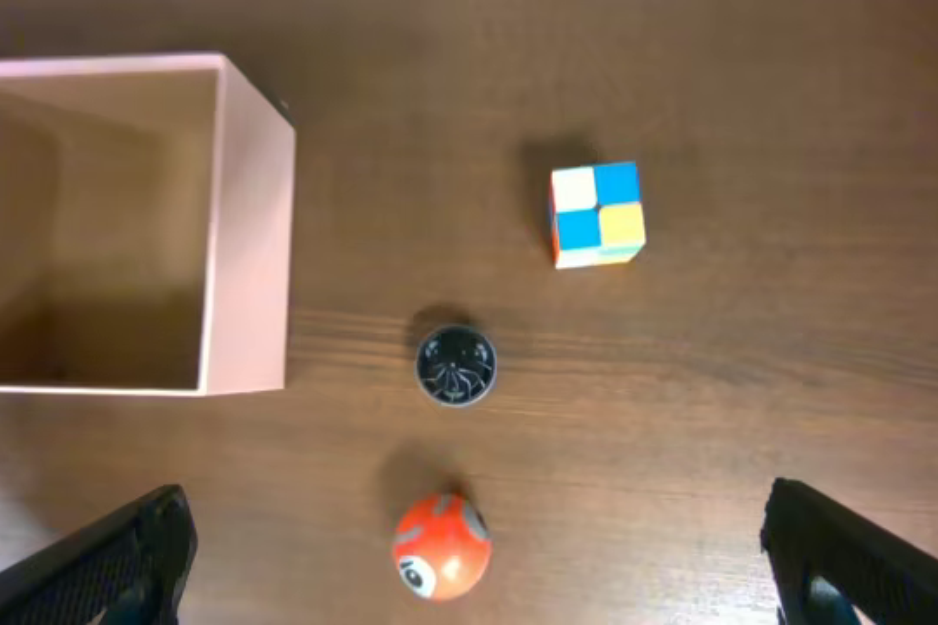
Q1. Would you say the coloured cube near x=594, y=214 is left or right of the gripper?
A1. right

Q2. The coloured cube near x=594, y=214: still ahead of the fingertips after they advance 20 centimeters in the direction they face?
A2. yes

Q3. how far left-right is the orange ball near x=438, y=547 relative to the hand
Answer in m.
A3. 0.015 meters left

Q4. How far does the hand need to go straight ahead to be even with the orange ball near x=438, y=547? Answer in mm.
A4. 160 millimeters

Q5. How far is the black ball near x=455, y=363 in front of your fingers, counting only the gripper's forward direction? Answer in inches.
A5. 9.5 inches

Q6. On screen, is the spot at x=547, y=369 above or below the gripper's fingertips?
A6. above

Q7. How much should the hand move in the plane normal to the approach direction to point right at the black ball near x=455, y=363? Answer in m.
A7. 0.007 meters left and 0.109 meters down

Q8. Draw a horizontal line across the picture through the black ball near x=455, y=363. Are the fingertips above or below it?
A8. below

